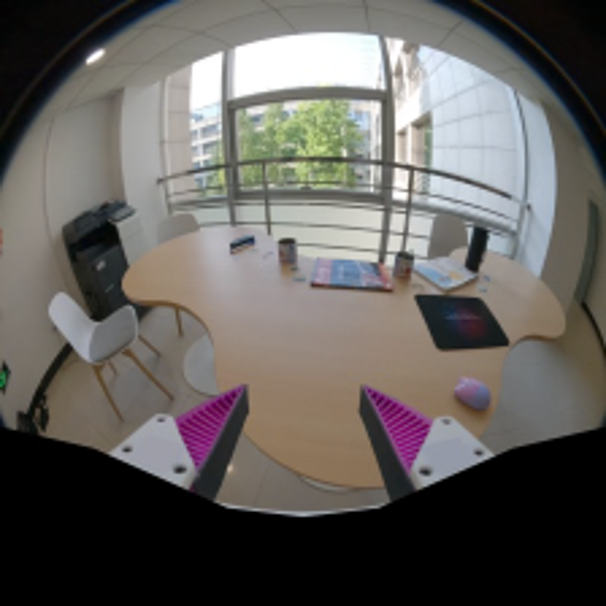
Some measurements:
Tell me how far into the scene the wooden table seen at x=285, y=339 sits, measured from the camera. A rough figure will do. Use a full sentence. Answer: In this image, the depth of the wooden table seen at x=285, y=339 is roughly 58 cm.
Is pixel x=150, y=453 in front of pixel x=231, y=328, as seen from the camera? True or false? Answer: true
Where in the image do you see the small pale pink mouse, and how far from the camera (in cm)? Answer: x=474, y=396, 36 cm
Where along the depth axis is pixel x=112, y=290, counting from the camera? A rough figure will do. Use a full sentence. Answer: The distance between the lens and pixel x=112, y=290 is 140 cm.
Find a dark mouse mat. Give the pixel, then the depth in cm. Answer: x=461, y=323, 59 cm
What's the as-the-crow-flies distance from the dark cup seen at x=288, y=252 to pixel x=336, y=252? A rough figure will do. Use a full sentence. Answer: Pixel x=336, y=252 lies at a distance from the dark cup seen at x=288, y=252 of about 148 cm.
